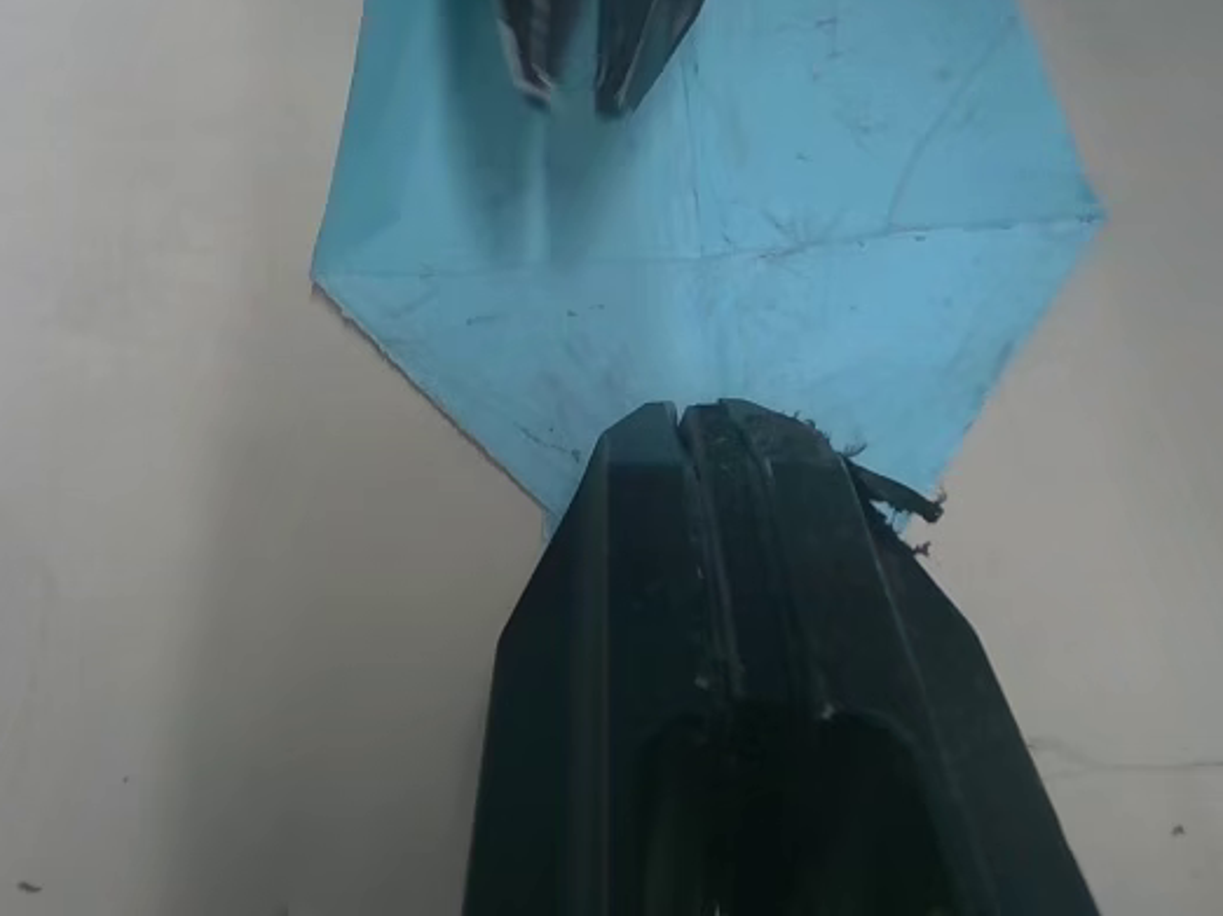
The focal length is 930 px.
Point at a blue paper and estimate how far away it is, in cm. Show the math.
Pixel: (842, 207)
Edges: (343, 140), (1095, 200)
Size in the image = √((1095 - 343)² + (200 - 140)²) = 754 px
True size ≈ 10.0 cm
Distance from the camera = focal length × true size / size in the image = 930 × 10.0 / 754 = 12.3 cm
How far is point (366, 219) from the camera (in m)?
0.118
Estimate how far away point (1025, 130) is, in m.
0.121
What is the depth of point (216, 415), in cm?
11.4
